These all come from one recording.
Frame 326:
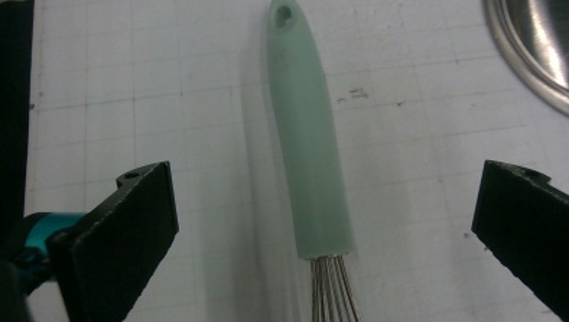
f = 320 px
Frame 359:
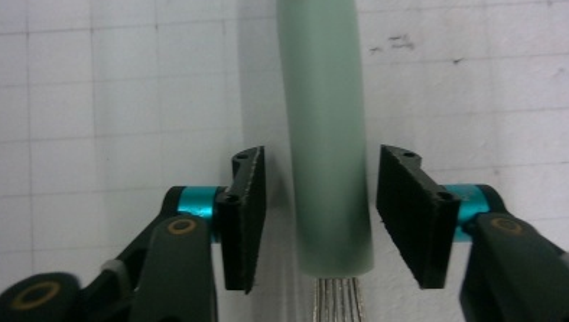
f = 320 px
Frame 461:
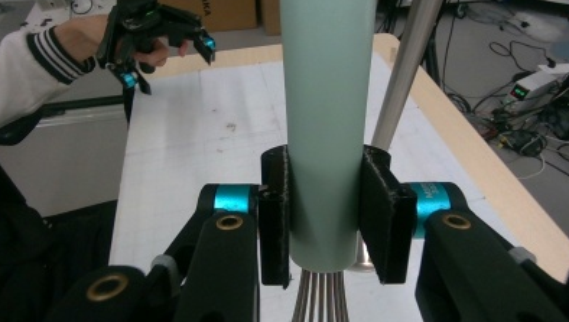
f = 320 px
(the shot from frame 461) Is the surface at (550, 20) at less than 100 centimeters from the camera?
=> no
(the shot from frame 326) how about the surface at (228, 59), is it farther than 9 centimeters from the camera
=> yes
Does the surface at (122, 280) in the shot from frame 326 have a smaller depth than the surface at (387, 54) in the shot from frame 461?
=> yes
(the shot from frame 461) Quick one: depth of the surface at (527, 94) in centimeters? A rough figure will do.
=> 138
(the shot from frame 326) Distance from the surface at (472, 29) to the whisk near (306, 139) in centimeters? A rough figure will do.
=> 12
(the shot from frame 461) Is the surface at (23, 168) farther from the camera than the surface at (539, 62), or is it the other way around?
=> surface at (539, 62)
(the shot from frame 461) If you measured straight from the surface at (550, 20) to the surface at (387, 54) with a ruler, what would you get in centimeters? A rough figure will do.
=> 223
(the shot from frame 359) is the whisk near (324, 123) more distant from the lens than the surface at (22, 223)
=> no
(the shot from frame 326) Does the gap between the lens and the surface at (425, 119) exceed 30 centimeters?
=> no
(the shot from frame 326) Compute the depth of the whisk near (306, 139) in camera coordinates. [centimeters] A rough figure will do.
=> 13
